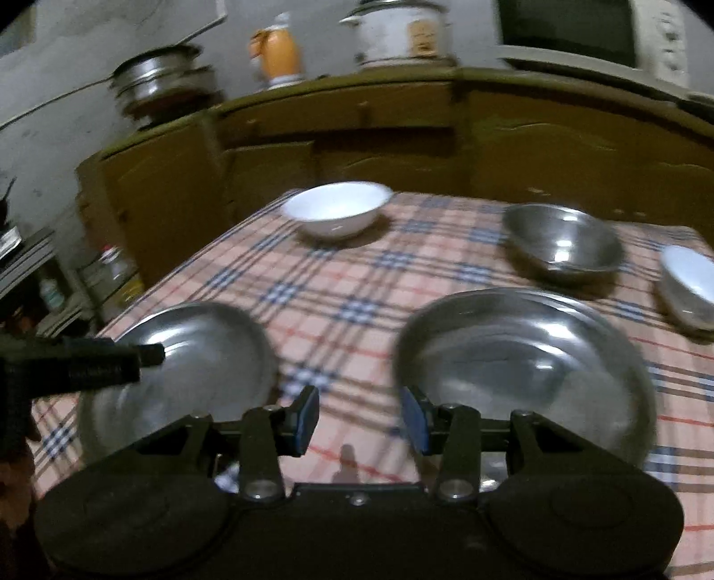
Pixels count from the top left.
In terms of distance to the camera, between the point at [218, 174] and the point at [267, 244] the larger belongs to the point at [218, 174].
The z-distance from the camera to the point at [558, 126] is 49.1 centimetres.
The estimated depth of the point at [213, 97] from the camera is 123.8 centimetres.
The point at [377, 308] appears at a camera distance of 34.0 centimetres.
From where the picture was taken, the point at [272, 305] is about 36.8 centimetres away.
